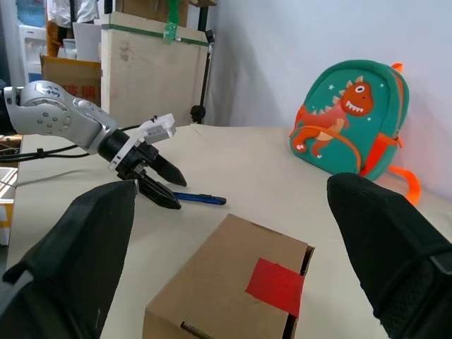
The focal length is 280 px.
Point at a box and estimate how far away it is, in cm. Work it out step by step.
Pixel: (237, 289)
Endpoints: (177, 274), (299, 302)
Size in the image = sqrt((299 - 177)**2 + (302 - 274)**2) = 125 px
True size ~ 9.7 cm
Distance = focal length * true size / size in the image = 280 * 9.7 / 125 = 21.7 cm
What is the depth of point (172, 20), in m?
1.145
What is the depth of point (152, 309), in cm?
18.4
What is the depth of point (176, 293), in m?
0.200
